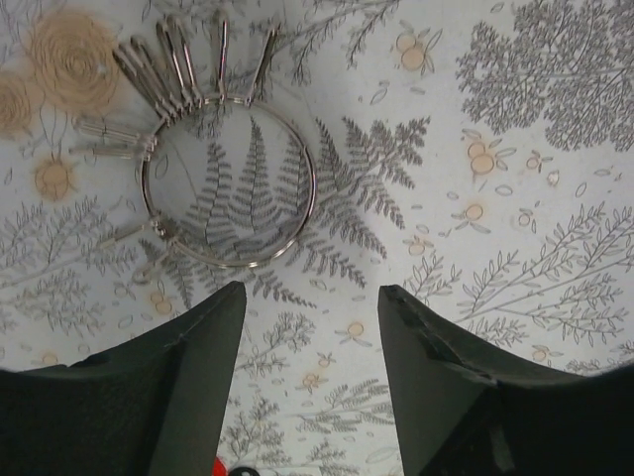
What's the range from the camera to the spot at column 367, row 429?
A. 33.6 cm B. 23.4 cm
B. 23.4 cm
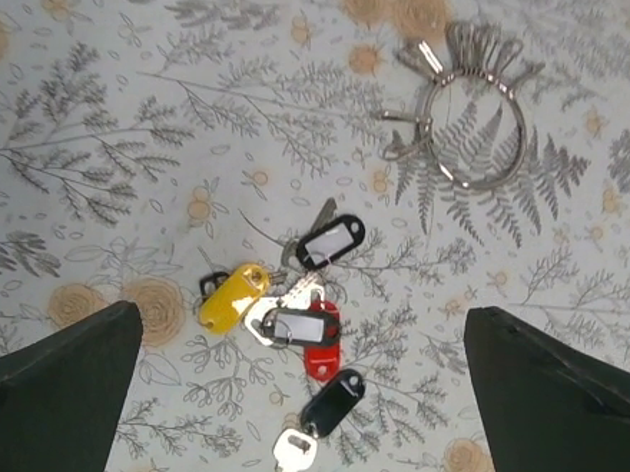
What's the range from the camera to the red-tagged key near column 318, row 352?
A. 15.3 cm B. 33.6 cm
B. 33.6 cm
